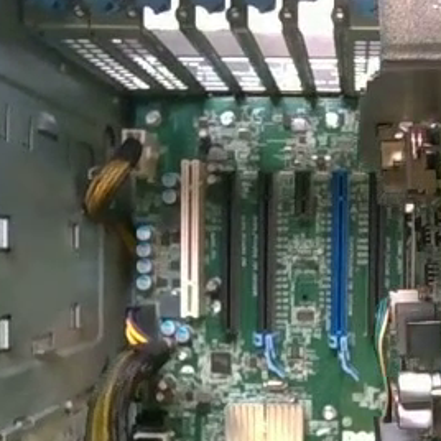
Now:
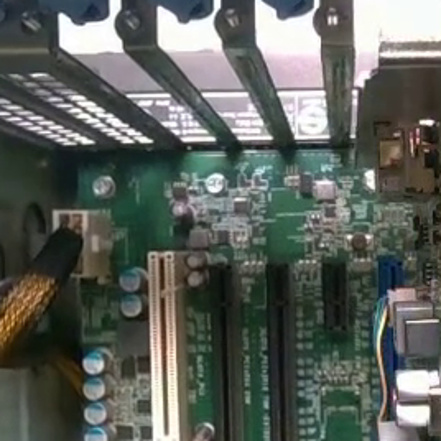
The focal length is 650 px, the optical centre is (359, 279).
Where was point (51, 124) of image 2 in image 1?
[127, 72]
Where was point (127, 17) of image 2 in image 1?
[182, 10]
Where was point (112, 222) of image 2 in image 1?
[158, 142]
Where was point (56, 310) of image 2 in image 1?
[120, 196]
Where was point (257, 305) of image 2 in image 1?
[252, 200]
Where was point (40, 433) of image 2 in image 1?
[109, 273]
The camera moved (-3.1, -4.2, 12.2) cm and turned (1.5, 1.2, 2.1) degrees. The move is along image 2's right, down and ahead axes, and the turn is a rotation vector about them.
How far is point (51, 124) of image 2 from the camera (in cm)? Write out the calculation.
In image 1: (127, 72)
Lens distortion: small
With the camera's turn undone = (127, 72) rotated by (-1.5, -1.2, -2.1) degrees = (106, 98)
Shift in x = 106 - 51 = 55 px
Pixels from centre = 106 - 359 = -253 px
Depth = (focal length · move right - pixels from centre · move ahead) / shift = (650 · (-3.1) - (-253) · 12.2) / 55 = (-2015 - (-3086.6)) / 55 = 1071.6 / 55 = 19.5 cm
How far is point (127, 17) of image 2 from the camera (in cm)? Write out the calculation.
In image 1: (182, 10)
Lens distortion: small
With the camera's turn undone = (182, 10) rotated by (-1.5, -1.2, -2.1) degrees = (160, 35)
Shift in x = 160 - 127 = 33 px
Pixels from centre = 160 - 359 = -199 px
Depth = (focal length · move right - pixels from centre · move ahead) / shift = (650 · (-3.1) - (-199) · 12.2) / 33 = (-2015 - (-2427.8)) / 33 = 412.8 / 33 = 12.5 cm
